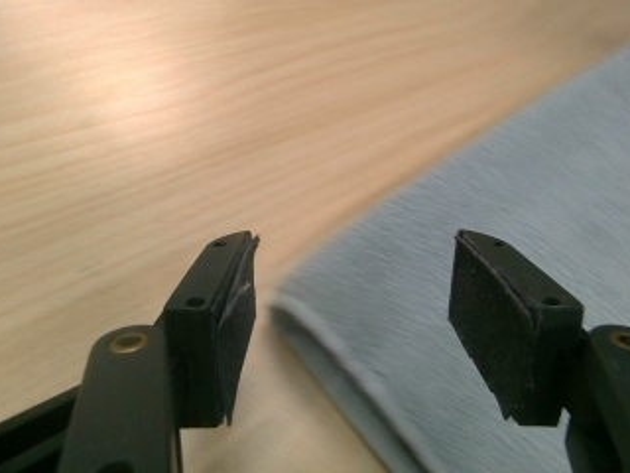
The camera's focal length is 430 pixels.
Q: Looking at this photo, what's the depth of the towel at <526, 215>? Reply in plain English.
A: The towel at <526, 215> lies at roughly 7.7 inches from the camera.
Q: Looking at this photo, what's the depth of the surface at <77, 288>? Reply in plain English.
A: The surface at <77, 288> lies at roughly 5.2 inches from the camera.
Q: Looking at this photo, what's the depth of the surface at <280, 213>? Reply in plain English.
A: The surface at <280, 213> lies at roughly 6.7 inches from the camera.
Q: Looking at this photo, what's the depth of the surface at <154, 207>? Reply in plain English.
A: The surface at <154, 207> lies at roughly 6.2 inches from the camera.
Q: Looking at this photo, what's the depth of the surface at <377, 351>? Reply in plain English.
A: The surface at <377, 351> lies at roughly 5.1 inches from the camera.
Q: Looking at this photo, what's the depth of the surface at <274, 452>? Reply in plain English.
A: The surface at <274, 452> lies at roughly 4.7 inches from the camera.
